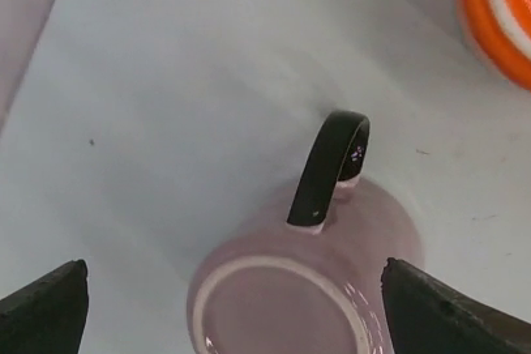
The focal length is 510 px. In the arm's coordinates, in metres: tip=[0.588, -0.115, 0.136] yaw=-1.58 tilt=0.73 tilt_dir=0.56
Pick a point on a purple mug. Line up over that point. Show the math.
Purple mug: at (287, 328)
Spot straight below the gripper: (287, 218)
Gap right in the picture: about 0.004 m
Gap up in the picture: about -0.039 m
Picture right, in the arm's axes = (cos(yaw), sin(yaw)) = (cos(-1.58), sin(-1.58)) = (-0.009, -1.000)
Picture up, in the arm's axes = (-sin(yaw), cos(yaw)) = (1.000, -0.009)
Move = gap right * picture right + gap up * picture up = 0.004 * (-0.009, -1.000) + (-0.039) * (1.000, -0.009) = (-0.039, -0.004) m
Goal = tip + move = (0.588, -0.115) + (-0.039, -0.004) = (0.549, -0.119) m
Length of the move = sqrt((-0.039)^2 + (-0.004)^2) = 0.039 m
Lined up already (within 0.02 m)? 0.039 >= 0.02, so no
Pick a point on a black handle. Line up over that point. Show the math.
Black handle: at (337, 153)
Spot straight below the gripper: (287, 218)
Gap right in the picture: about 0.012 m
Gap up in the picture: about 0.021 m
Picture right, in the arm's axes = (cos(yaw), sin(yaw)) = (cos(-1.58), sin(-1.58)) = (-0.009, -1.000)
Picture up, in the arm's axes = (-sin(yaw), cos(yaw)) = (1.000, -0.009)
Move = gap right * picture right + gap up * picture up = 0.012 * (-0.009, -1.000) + 0.021 * (1.000, -0.009) = (0.021, -0.012) m
Goal = tip + move = (0.588, -0.115) + (0.021, -0.012) = (0.609, -0.127) m
Length of the move = sqrt(0.021^2 + (-0.012)^2) = 0.024 m
Lined up already (within 0.02 m)? 0.024 >= 0.02, so no
